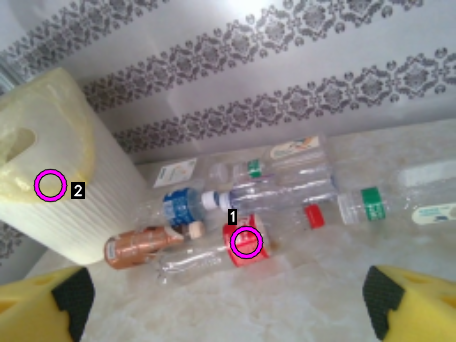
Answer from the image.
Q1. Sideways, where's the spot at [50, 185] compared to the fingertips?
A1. left: 267 millimeters

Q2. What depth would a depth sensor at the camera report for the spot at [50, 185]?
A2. 418 millimeters

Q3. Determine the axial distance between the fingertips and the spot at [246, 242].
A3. 211 millimeters

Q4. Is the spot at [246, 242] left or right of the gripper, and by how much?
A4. right: 23 millimeters

